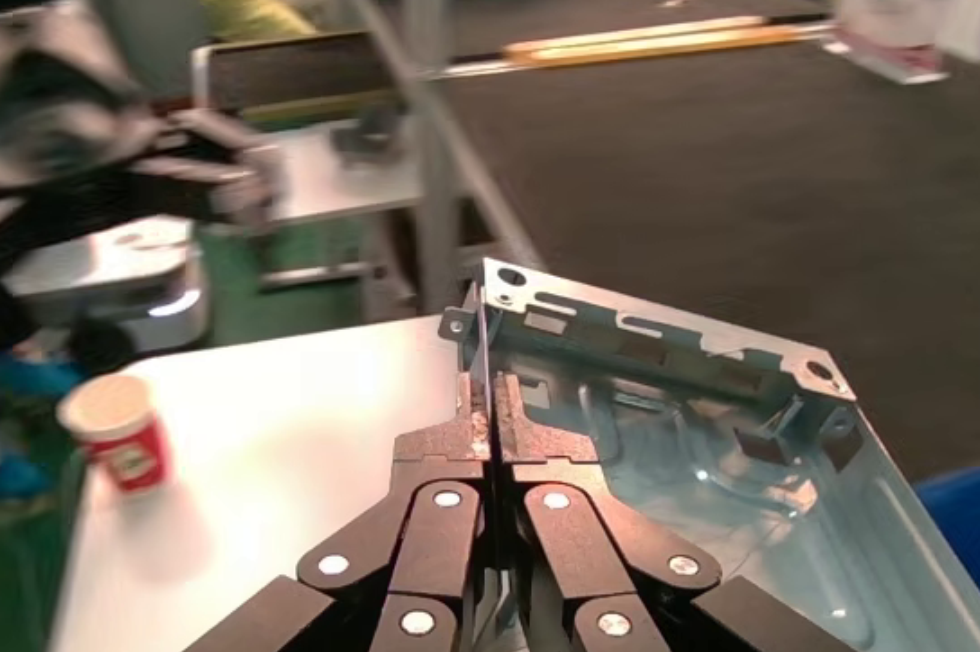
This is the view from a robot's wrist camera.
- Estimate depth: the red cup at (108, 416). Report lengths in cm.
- 68.1 cm
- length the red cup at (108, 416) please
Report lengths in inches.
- 4.4 in
